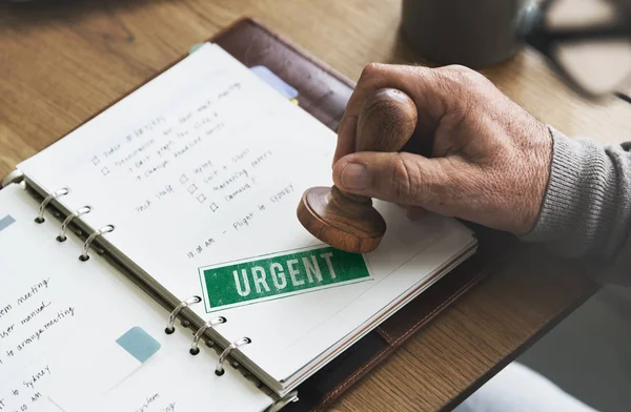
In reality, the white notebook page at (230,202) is 4.5 inches wide.
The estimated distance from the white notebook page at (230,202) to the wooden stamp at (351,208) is 2.5 inches.
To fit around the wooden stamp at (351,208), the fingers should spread 1.6 inches.
